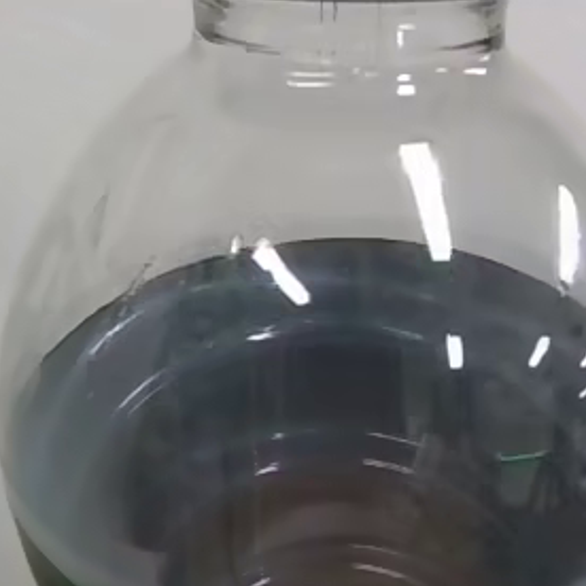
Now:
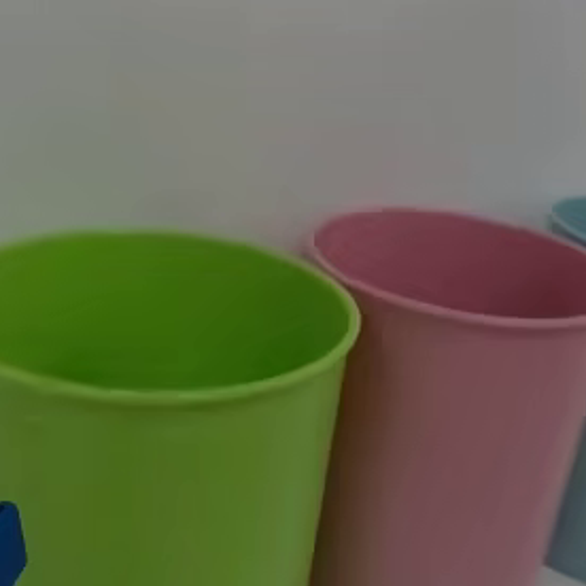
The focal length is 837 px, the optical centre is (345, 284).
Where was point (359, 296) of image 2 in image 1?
out of view
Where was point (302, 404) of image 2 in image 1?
out of view
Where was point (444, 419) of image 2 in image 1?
out of view
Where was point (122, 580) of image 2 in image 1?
out of view
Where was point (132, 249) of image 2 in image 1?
out of view
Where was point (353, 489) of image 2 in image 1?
out of view
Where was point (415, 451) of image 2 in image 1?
out of view
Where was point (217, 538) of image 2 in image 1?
out of view
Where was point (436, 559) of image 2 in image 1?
out of view
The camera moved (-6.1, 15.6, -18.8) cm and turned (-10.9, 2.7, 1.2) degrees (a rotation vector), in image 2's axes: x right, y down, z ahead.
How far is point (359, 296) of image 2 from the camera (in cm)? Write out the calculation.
Match in image 1: out of view, so can't triangulate
Depth by eye ≈ 37.2 cm
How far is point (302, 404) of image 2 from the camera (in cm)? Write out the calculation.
Match in image 1: out of view, so can't triangulate
Depth by eye ≈ 29.6 cm
